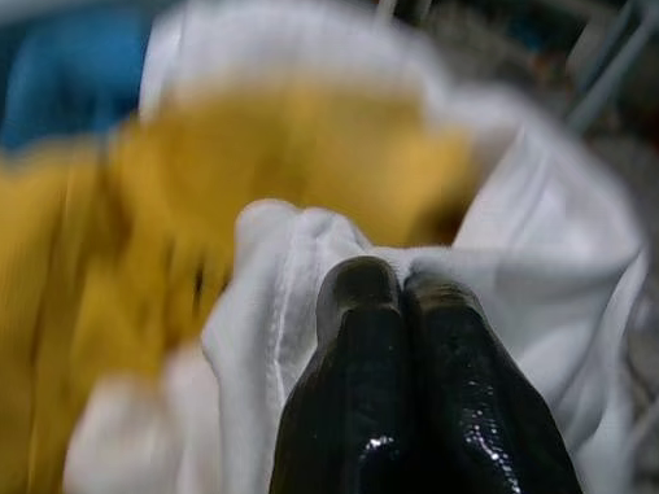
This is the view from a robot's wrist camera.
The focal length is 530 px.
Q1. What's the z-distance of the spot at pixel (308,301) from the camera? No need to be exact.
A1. 101 millimeters

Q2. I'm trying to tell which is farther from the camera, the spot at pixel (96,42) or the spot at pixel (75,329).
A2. The spot at pixel (96,42)

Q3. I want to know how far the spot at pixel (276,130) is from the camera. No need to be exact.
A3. 182 millimeters

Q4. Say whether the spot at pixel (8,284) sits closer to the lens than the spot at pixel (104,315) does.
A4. Yes

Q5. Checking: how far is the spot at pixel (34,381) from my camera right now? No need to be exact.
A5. 164 millimeters

